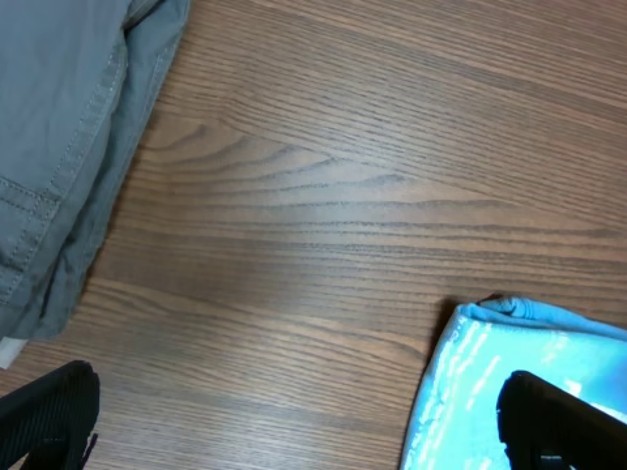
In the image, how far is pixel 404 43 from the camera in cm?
30.8

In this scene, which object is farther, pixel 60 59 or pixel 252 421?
pixel 252 421

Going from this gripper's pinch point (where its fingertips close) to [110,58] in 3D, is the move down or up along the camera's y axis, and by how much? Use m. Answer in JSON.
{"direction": "up", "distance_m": 0.115}

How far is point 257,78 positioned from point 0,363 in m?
0.256

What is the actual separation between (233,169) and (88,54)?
0.125 meters

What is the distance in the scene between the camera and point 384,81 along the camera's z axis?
12.17 inches

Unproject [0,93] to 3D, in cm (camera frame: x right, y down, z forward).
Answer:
(-14.8, -6.7, 19.5)

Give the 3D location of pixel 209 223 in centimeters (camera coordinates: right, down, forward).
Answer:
(-7.4, -0.8, 30.2)

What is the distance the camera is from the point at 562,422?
2.96 inches

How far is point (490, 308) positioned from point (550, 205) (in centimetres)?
9.5

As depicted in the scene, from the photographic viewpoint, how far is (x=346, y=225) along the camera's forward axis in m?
0.316

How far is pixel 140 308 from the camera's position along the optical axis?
301mm

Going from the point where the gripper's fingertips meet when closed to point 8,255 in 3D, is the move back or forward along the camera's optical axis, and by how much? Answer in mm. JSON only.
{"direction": "forward", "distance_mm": 109}

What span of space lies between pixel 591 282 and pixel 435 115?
0.189m

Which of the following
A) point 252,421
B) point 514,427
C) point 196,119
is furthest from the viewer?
point 252,421

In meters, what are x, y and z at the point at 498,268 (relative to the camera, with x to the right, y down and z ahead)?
(0.145, 0.026, 0.336)

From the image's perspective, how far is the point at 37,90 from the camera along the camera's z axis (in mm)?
194

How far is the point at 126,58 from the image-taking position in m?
0.197

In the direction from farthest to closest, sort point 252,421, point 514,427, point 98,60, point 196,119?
point 252,421 > point 196,119 > point 98,60 > point 514,427

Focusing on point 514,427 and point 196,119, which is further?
point 196,119

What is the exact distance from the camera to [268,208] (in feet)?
1.006

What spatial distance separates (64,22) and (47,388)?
180 mm

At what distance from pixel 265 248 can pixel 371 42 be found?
16.7 cm

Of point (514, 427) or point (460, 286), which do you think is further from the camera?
point (460, 286)

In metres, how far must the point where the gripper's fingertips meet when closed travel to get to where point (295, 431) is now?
0.260

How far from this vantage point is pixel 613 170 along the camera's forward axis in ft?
1.121

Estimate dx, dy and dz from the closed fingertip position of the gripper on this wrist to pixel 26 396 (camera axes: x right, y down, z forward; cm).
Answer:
(-4.7, -0.6, -2.3)
